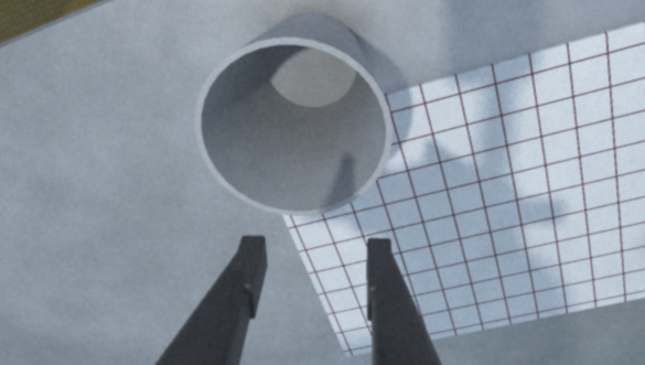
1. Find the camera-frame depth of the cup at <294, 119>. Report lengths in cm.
32.1 centimetres
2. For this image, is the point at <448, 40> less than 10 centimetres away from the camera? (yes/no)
No
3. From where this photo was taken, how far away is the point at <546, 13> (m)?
0.300 metres
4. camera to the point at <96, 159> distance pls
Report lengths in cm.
37.5 centimetres
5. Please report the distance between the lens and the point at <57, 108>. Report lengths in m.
0.356 metres
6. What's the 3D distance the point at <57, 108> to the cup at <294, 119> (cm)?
16.6 centimetres
